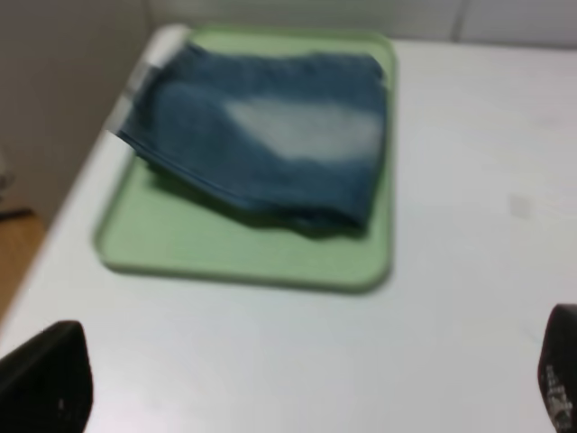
further back: point <98, 419> or point <22, 210> ... Point <22, 210>.
viewer distance to point <512, 217> ... 51cm.
point <79, 208> compared to point <16, 65>, nearer ... Point <79, 208>.
lens-to-point <495, 182> distance ... 54cm.
viewer distance to point <324, 206> ... 48cm.
